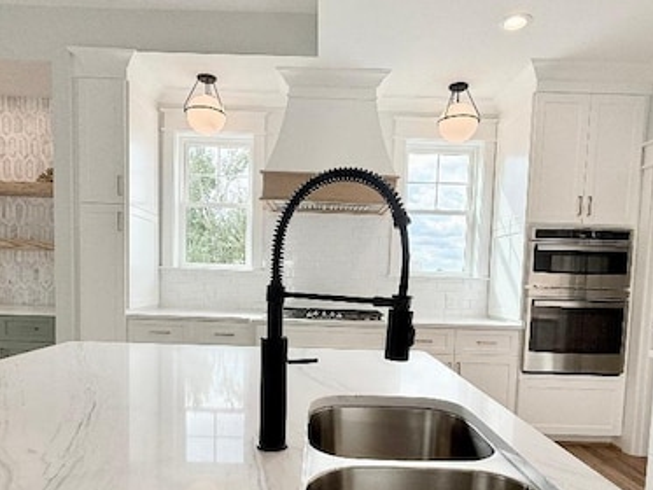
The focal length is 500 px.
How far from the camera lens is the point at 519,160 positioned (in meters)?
3.73

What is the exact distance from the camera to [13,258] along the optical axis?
165 inches

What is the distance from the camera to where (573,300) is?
3.44m

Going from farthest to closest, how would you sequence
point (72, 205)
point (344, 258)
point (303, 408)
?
point (344, 258) → point (72, 205) → point (303, 408)

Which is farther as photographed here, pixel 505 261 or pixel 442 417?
pixel 505 261

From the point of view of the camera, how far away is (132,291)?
350 cm

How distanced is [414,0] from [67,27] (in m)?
2.35

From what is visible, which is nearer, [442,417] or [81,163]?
[442,417]

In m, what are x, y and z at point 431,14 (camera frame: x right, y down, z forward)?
(0.57, -1.24, 2.91)

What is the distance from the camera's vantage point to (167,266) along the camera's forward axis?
413 cm

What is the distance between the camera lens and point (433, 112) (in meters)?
4.23

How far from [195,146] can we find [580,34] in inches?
112

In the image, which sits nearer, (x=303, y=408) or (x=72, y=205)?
(x=303, y=408)

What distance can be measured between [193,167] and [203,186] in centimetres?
18

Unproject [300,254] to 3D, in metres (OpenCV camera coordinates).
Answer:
(-0.22, 0.10, 4.10)

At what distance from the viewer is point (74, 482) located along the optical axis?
622 mm

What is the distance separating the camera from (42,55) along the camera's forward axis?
353cm

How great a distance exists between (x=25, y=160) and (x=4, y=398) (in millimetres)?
3908

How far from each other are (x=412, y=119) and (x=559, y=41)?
1261 mm

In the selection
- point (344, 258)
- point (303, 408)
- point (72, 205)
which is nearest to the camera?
point (303, 408)

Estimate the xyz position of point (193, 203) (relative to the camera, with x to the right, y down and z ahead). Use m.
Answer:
(-1.11, -0.32, 4.21)

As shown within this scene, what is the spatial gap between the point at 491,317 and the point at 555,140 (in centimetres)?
143

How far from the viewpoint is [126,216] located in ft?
11.3
